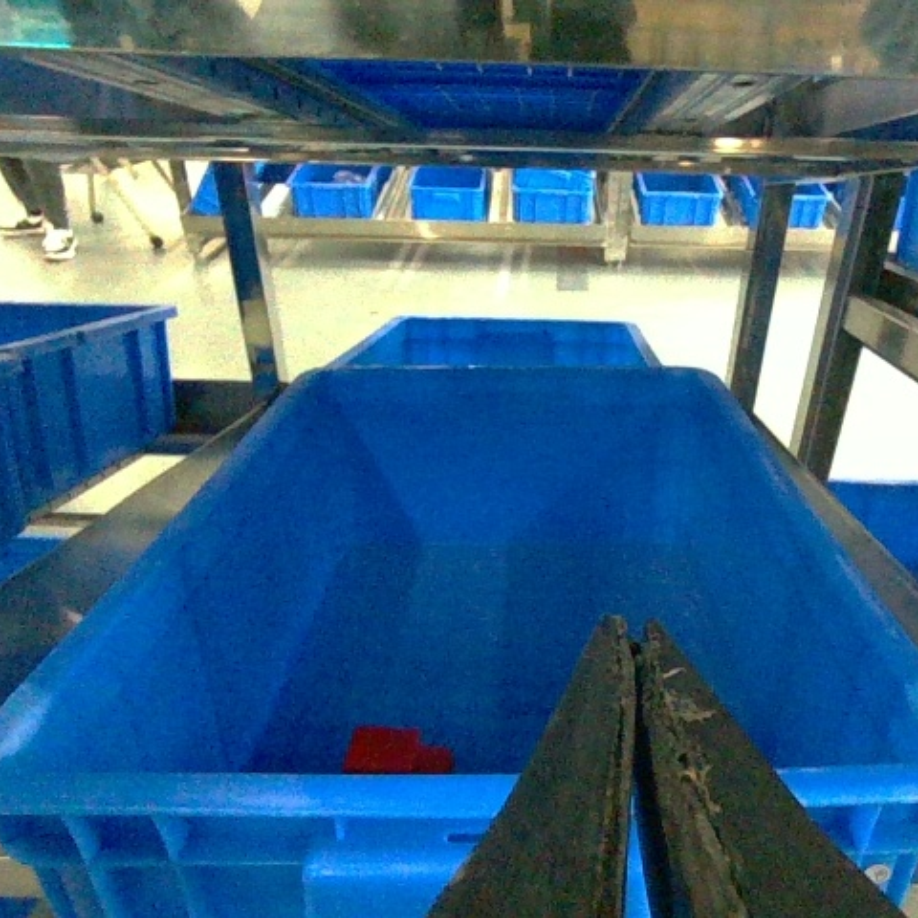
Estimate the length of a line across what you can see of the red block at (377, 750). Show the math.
Real size: about 3.6 cm
Opposite edges: (349, 750), (419, 750)
Size in the image = 419 - 349 = 70 px
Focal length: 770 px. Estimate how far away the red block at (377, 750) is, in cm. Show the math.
Distance from the camera = focal length * real size / size in the image = 770 * 3.6 / 70 = 39.6 cm
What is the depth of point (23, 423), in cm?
76.0
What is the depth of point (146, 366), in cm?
100.7
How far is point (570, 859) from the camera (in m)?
0.06
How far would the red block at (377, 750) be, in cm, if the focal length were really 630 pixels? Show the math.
Distance from the camera = focal length * real size / size in the image = 630 * 3.6 / 70 = 32.4 cm
